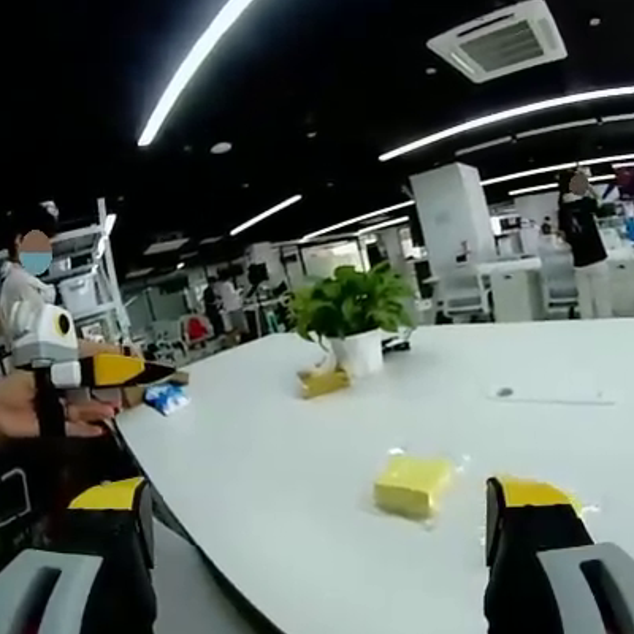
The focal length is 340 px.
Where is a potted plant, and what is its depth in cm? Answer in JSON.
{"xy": [344, 309], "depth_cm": 85.8}
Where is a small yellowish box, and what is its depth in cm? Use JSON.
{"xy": [408, 485], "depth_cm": 38.6}
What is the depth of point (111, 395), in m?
0.32
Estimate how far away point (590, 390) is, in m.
0.50
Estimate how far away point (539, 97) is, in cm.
247.3
